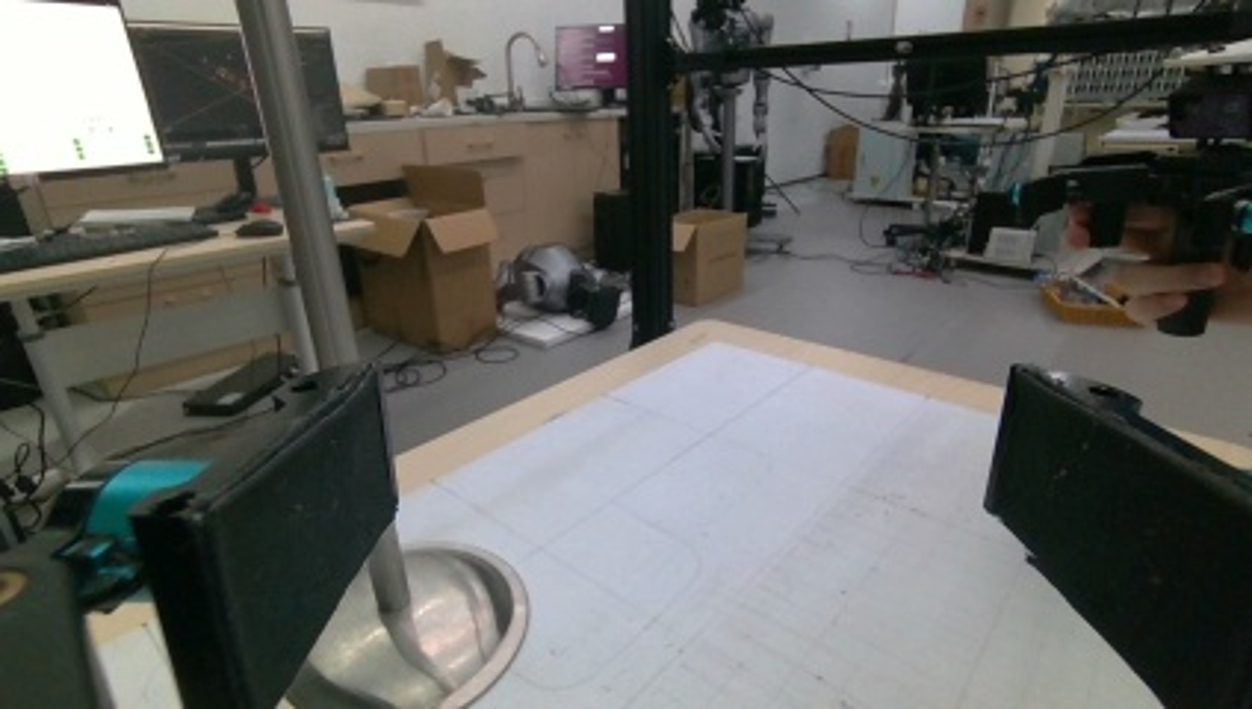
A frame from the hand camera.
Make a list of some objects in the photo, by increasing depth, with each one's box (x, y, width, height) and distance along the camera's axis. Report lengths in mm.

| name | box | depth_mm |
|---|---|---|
| metal bowl | [286, 544, 243, 165] | 362 |
| black keyboard | [0, 222, 216, 53] | 1297 |
| computer monitor | [0, 0, 162, 177] | 1453 |
| computer monitor | [130, 24, 218, 171] | 1640 |
| cardboard box | [351, 165, 145, 187] | 2420 |
| cardboard box | [366, 65, 59, 41] | 2881 |
| orange basket | [1039, 284, 98, 44] | 2986 |
| cardboard box | [673, 210, 74, 94] | 3089 |
| computer monitor | [555, 24, 74, 79] | 3511 |
| black computer tower | [594, 189, 38, 83] | 3550 |
| black computer tower | [694, 145, 71, 82] | 4551 |
| cardboard box | [827, 127, 32, 53] | 5484 |

